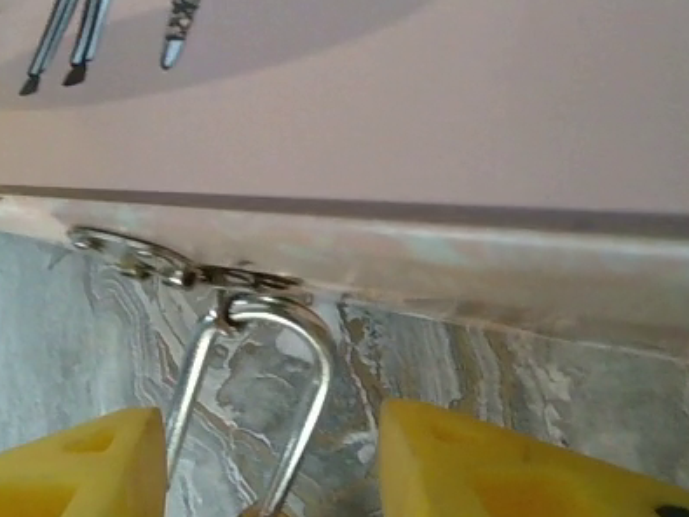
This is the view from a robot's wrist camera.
Q1. Does moving the latch at pixel (180, 269) to the image centre require decreasing its x-coordinate?
A1. no

Q2. Moving sideways at a steady speed, the latch at pixel (180, 269) would exit the picture slowest by heading which way, right or left?
A2. right

